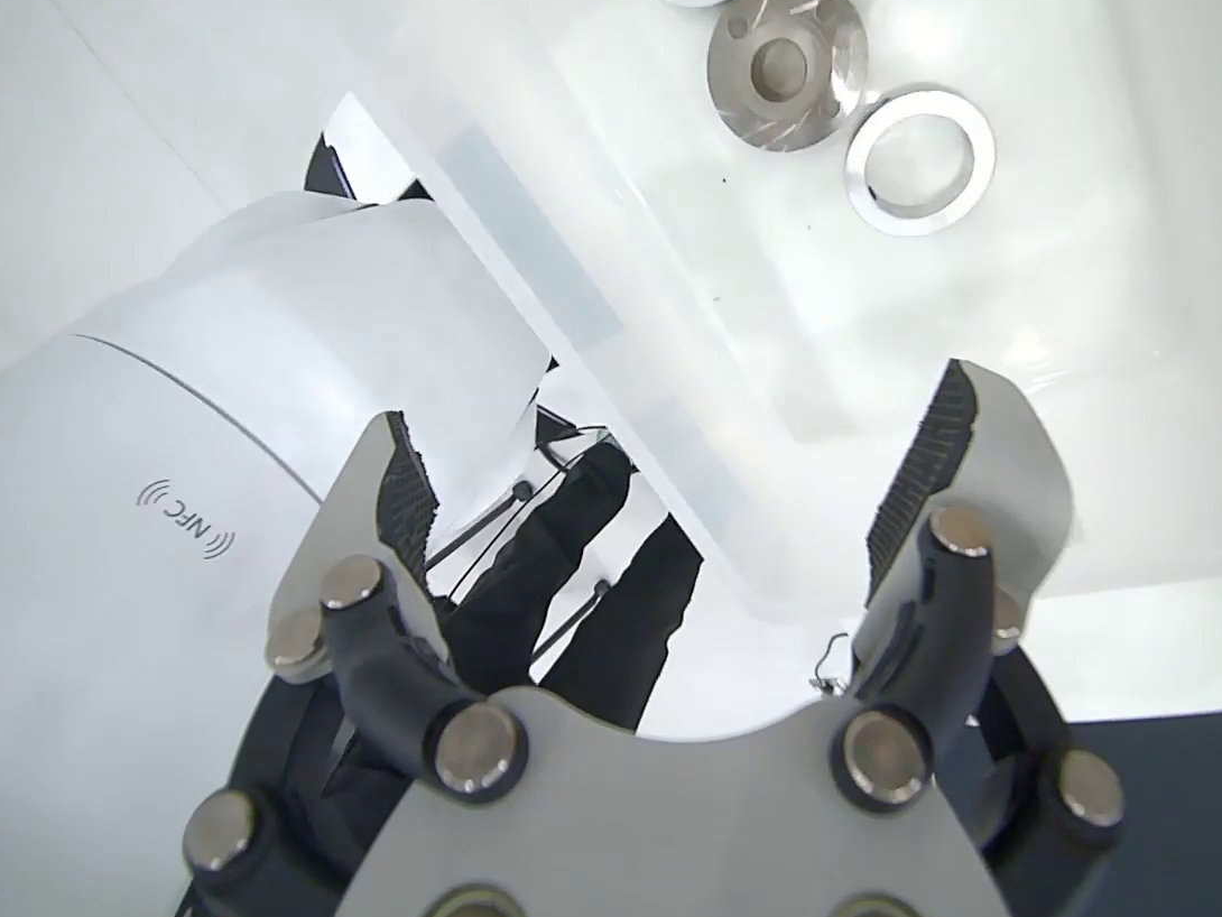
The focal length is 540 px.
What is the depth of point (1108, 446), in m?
0.239
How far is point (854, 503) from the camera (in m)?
0.306
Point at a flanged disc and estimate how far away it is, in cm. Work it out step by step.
Location: (789, 77)
Endpoints: (707, 62), (867, 62)
Size in the image = 867 − 707 = 160 px
Physical size ≈ 5.5 cm
Depth = focal length × physical size / size in the image = 540 × 5.5 / 160 = 18.6 cm
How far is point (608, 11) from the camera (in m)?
0.197
